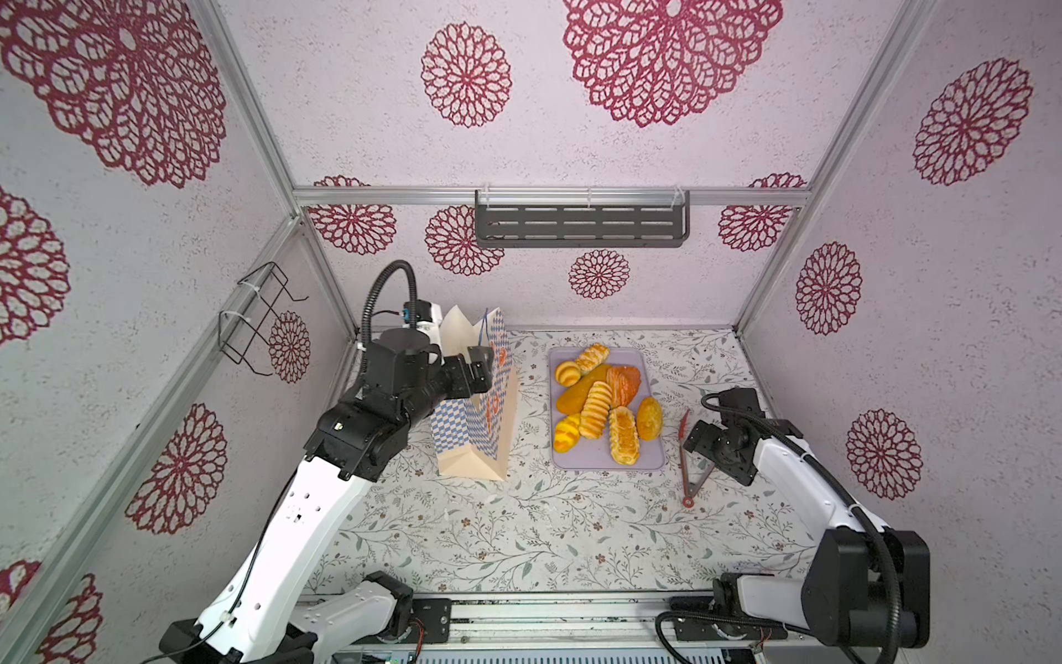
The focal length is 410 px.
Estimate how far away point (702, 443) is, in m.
0.805
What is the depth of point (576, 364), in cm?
108.2
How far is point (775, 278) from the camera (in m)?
1.111
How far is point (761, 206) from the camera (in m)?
0.991
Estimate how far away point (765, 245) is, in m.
1.081
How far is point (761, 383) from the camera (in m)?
1.173
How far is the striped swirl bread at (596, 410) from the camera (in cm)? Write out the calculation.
Real size ≈ 14.5 cm
Edge pixels: (588, 439), (604, 382)
Size in the image = sqrt((604 - 588)^2 + (439 - 382)^2) = 59 px
Depth = focal length * real size / size in the image = 410 * 14.5 / 59 = 100.8 cm
